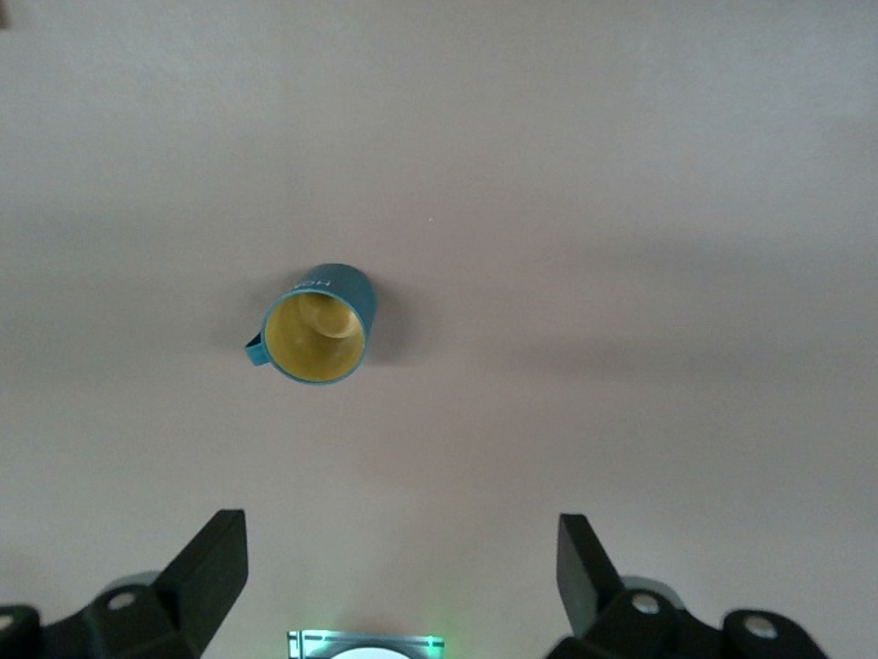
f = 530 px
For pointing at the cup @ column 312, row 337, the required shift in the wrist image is up.
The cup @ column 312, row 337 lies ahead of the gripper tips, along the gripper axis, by 34.3 cm.
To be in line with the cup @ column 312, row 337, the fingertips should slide 10.9 cm to the left.
